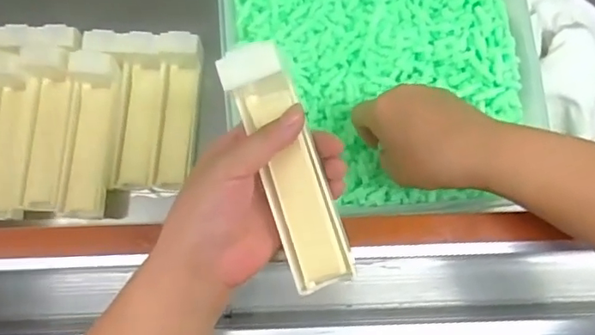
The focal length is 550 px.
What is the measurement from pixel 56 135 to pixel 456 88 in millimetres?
351

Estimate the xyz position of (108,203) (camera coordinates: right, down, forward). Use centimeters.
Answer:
(-17.3, 3.2, 49.5)

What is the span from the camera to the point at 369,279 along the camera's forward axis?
500 millimetres

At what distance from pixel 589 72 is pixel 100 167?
0.443 m

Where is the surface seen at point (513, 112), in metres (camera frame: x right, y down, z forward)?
(0.172, -0.044, 0.439)

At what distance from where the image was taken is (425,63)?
47.4 centimetres

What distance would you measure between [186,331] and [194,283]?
2.8cm

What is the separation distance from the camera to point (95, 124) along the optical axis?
0.485 meters

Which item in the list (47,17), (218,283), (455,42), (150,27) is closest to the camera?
(218,283)

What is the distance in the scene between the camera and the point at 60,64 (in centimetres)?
46.6

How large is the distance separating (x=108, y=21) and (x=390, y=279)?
6.690 feet

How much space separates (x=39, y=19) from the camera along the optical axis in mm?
1995

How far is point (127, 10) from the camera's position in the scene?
221.2 cm

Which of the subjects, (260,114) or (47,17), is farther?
(47,17)

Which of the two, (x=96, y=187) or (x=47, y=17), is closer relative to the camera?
(x=96, y=187)

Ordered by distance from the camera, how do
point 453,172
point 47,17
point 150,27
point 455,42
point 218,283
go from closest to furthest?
point 218,283
point 453,172
point 455,42
point 47,17
point 150,27

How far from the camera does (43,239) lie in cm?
38.6

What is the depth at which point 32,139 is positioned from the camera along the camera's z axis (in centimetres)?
48.1

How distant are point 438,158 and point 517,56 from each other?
0.158m

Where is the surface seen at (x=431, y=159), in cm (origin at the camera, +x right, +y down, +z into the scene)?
(8.6, -0.5, 35.1)

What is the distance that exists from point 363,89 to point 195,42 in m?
0.160

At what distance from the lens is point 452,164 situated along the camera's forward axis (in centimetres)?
34.8

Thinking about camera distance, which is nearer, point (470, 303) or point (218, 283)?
point (218, 283)
